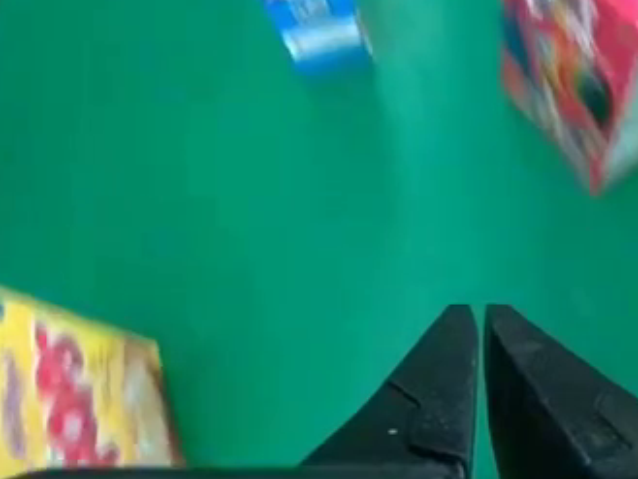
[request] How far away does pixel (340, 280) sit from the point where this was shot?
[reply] 30.8 cm
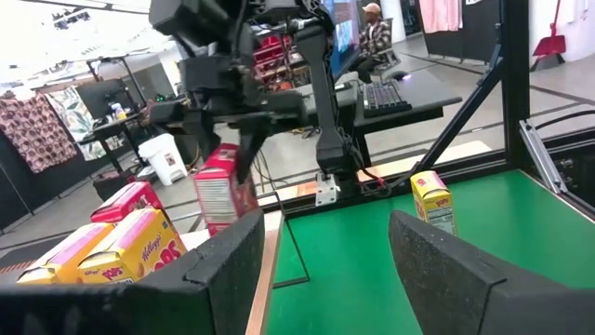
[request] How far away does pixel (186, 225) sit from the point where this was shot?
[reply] 273.9 cm
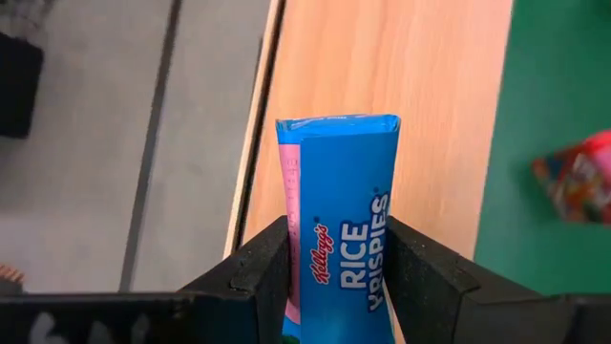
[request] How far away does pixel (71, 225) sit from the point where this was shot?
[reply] 173.7 cm
